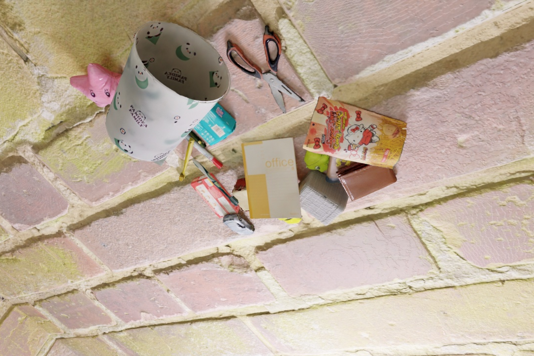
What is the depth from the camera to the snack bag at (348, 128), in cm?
102.4
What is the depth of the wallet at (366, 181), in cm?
109.5
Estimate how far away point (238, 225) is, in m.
1.37
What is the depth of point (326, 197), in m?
1.13
